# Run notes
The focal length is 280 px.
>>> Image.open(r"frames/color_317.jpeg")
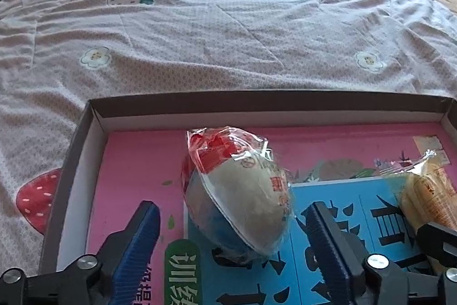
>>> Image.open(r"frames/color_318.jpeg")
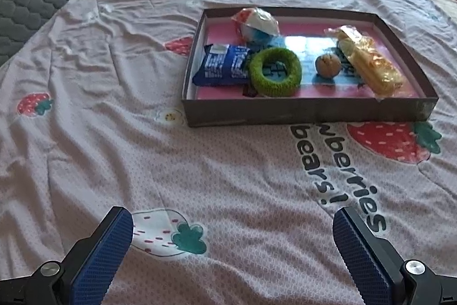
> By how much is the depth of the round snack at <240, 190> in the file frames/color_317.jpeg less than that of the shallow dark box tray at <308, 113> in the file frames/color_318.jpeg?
17.3 centimetres
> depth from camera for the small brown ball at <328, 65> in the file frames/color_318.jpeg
around 32.5 centimetres
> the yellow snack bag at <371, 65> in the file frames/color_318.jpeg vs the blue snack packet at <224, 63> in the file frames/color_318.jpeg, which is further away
the blue snack packet
